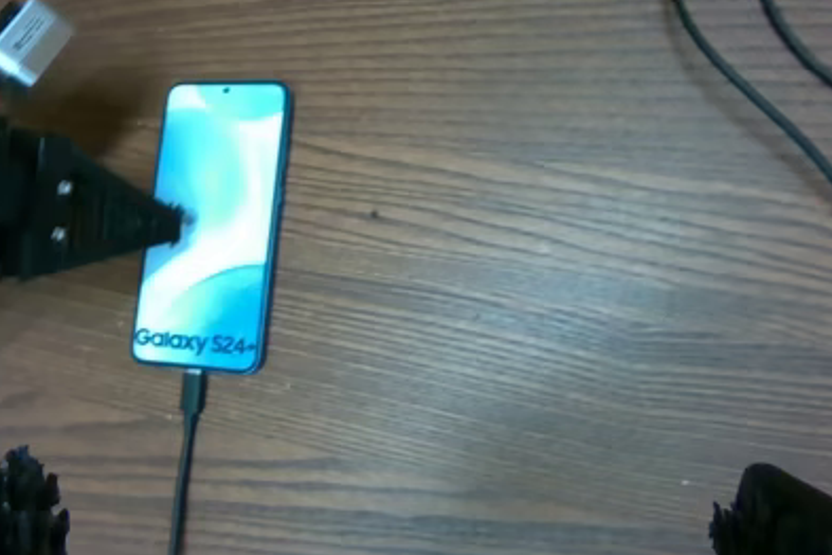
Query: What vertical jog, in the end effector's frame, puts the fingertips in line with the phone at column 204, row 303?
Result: Down: 109mm
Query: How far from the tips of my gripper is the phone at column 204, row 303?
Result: Approx. 289mm
